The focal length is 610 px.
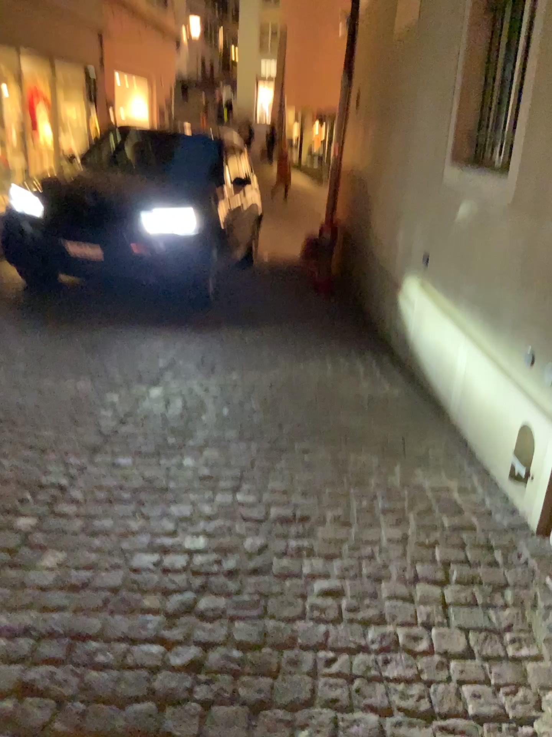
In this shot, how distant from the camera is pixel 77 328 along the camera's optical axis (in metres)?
5.00

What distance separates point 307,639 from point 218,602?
315 millimetres

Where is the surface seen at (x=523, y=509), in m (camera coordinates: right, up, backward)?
(0.97, -0.58, -2.36)

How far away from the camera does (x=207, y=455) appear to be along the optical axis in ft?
9.60

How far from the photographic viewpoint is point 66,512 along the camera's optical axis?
242cm

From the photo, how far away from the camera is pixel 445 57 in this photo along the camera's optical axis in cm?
393

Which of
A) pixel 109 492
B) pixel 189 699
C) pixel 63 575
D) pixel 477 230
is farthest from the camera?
pixel 477 230

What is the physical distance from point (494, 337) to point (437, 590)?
1256 millimetres

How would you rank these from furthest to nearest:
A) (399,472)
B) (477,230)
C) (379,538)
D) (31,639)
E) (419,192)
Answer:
(419,192) > (477,230) > (399,472) > (379,538) > (31,639)

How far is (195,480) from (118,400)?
110cm

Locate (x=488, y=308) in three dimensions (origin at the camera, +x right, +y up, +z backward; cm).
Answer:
(100, 24, -284)

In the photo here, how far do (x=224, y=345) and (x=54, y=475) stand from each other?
7.37ft

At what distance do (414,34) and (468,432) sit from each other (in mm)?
3167

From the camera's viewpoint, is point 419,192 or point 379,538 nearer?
point 379,538

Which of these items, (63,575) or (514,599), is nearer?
(514,599)

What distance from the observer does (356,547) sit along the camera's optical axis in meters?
2.19

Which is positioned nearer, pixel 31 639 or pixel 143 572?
pixel 31 639

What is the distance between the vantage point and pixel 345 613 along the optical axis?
1851 mm

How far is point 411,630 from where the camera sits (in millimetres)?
1775

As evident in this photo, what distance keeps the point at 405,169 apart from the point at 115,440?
309cm

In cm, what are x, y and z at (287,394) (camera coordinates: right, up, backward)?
(8, -21, -373)

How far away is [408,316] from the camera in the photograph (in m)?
4.30

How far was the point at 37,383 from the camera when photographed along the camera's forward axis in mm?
3746
